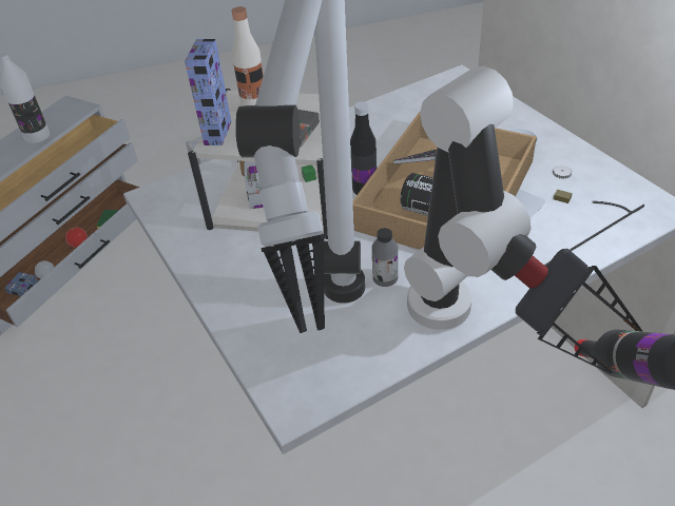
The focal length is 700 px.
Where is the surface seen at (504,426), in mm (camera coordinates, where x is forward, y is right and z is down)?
(2102, 503, 522)

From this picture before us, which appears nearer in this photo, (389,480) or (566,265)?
(566,265)

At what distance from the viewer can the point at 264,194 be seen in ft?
2.893

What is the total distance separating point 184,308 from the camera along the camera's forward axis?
2533 mm

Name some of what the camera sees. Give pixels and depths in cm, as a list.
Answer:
- bottle (362, 149): 156.8 cm
- box (208, 91): 139.4 cm

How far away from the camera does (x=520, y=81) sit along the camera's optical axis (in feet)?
6.574

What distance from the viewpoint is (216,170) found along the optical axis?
1775 mm

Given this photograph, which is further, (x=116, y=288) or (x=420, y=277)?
(x=116, y=288)

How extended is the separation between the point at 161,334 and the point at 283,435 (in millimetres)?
1351

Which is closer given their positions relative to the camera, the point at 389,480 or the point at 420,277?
the point at 420,277

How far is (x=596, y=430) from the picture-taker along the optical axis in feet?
6.800

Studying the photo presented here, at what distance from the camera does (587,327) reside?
2.189 metres

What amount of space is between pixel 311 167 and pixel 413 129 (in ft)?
0.923

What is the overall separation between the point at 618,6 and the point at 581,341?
84.8 cm

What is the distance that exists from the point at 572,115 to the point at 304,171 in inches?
29.81

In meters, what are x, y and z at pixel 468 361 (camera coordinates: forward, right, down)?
(2.285, 0.429, 0.354)

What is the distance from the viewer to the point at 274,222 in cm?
87.6

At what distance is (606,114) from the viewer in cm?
177.0
